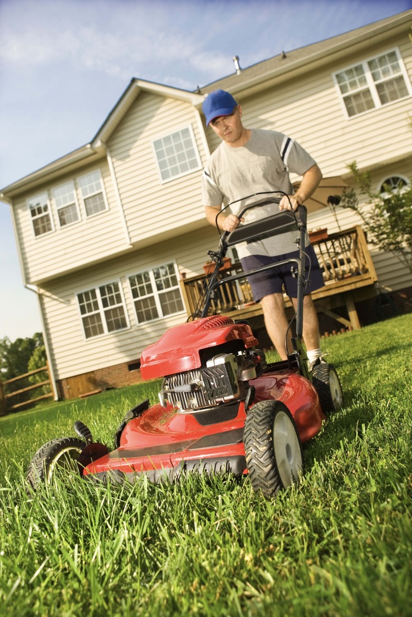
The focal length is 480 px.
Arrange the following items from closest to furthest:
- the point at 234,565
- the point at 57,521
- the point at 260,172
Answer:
1. the point at 234,565
2. the point at 57,521
3. the point at 260,172

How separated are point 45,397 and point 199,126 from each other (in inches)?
392

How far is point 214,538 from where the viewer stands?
144cm

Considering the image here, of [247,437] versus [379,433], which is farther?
[379,433]

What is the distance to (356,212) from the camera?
10.3 m

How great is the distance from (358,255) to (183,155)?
17.7 feet

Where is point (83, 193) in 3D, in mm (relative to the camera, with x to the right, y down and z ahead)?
(-3545, -3324, 13766)

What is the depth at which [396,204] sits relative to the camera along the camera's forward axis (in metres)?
9.80

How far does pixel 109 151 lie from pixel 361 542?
13.1 m

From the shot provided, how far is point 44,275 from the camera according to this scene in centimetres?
1397

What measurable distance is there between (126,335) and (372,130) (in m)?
8.24

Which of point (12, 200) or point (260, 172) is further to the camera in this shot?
point (12, 200)

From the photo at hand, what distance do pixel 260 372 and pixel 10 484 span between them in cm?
132

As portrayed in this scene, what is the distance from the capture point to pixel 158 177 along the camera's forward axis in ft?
41.0

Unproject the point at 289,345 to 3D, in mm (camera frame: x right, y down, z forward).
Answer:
(614, 273, 3521)

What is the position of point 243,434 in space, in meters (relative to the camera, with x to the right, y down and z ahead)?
(0.14, 0.47, 1.76)

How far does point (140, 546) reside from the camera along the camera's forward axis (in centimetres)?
147

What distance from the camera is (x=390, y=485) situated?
1.54 meters

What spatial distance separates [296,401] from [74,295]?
1297 cm

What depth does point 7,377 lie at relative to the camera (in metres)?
37.9

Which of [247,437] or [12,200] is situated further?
[12,200]

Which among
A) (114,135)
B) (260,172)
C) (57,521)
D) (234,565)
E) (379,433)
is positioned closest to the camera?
(234,565)

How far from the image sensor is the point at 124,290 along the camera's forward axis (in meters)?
13.7
